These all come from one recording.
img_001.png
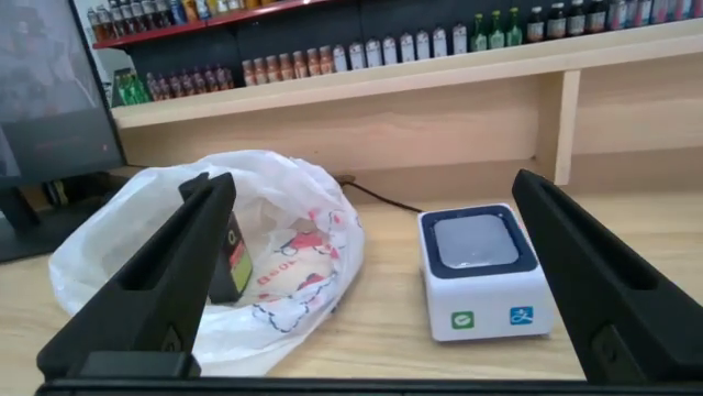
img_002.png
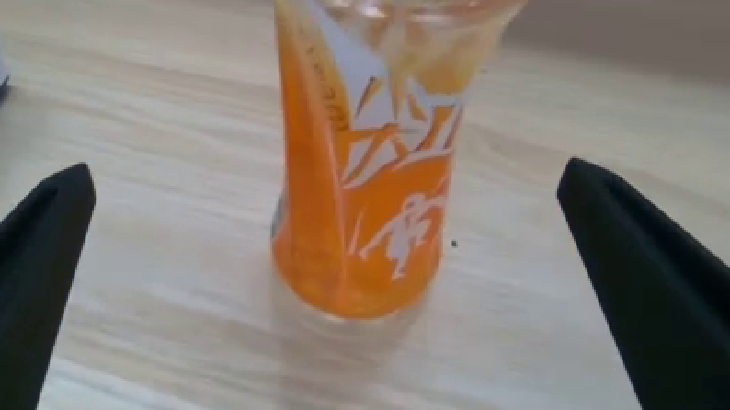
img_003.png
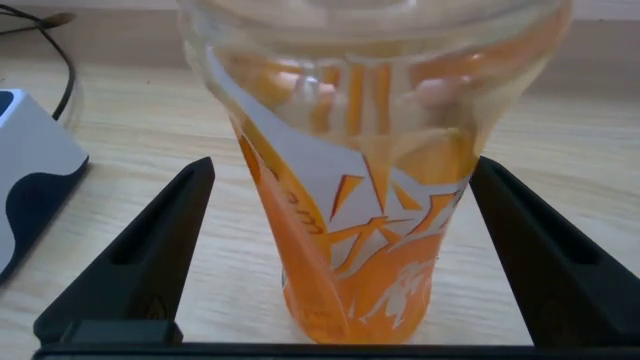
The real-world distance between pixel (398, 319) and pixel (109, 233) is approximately 19.3 centimetres.
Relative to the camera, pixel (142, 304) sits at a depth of 7.4 centimetres.
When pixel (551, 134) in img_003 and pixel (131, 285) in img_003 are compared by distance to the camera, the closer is pixel (131, 285) in img_003.
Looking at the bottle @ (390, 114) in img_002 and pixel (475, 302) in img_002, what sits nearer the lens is the bottle @ (390, 114) in img_002.
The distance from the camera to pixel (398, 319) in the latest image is 12.5 centimetres.
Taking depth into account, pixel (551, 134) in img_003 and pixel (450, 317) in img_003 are 16.1 centimetres apart.
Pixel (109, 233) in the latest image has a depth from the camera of 21.8 centimetres.
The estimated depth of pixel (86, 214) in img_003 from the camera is 23.1 centimetres.
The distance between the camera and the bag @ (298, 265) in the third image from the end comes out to 44.5 centimetres.
